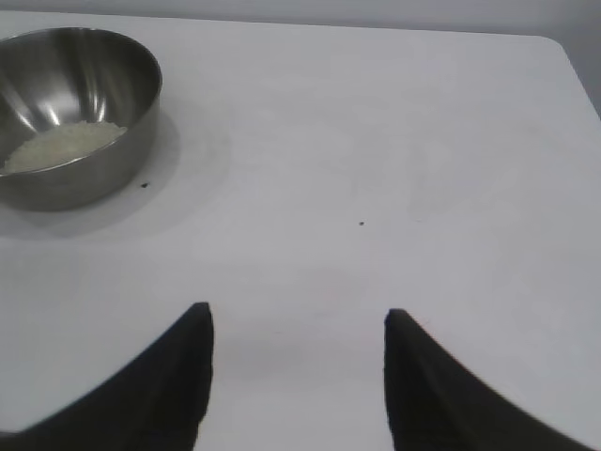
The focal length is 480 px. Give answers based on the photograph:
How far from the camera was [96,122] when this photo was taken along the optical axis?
460 mm

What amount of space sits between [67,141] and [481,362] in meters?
0.392

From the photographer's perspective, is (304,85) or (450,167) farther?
(304,85)

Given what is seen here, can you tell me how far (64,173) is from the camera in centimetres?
34.8

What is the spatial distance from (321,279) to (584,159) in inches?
10.91

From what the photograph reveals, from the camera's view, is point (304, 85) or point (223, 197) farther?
point (304, 85)

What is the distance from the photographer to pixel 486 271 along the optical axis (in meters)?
0.374

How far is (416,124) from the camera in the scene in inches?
18.80

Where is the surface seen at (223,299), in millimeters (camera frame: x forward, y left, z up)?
(357, 59, -62)

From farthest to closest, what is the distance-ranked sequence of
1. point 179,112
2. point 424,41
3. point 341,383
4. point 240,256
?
point 424,41, point 179,112, point 240,256, point 341,383

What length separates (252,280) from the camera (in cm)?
36.6

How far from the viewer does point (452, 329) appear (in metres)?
0.343

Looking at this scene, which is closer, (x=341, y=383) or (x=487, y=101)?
(x=341, y=383)

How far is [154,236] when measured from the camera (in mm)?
391

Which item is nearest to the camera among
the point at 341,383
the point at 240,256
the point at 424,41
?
the point at 341,383

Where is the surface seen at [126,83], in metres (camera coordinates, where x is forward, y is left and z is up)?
(0.443, 0.162, 0.121)

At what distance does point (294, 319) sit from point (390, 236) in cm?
10.7

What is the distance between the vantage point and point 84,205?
0.409m

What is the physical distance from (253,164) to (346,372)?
0.205 meters

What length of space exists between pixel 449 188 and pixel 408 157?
1.92 inches

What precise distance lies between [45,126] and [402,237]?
1.127 ft

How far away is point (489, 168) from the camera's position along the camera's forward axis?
44.0cm

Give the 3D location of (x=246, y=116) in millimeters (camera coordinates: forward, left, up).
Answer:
(484, 57, 99)
